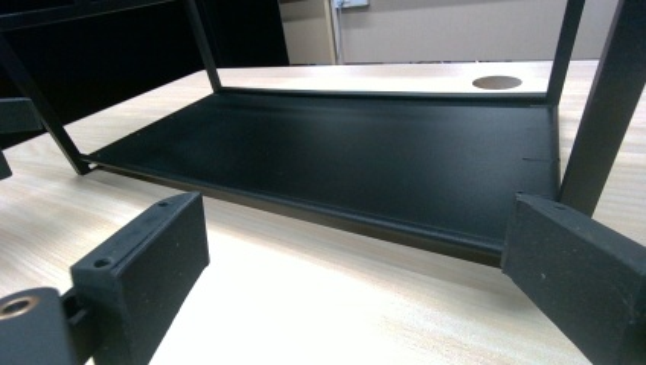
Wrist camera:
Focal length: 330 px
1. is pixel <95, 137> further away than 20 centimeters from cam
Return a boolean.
True
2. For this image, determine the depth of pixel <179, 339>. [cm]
13.7 centimeters
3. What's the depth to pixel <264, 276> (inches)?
6.4 inches
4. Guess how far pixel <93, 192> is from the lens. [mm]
256 millimeters
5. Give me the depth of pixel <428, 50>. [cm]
131.9 centimeters
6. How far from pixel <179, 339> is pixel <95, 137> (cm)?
31.4 centimeters
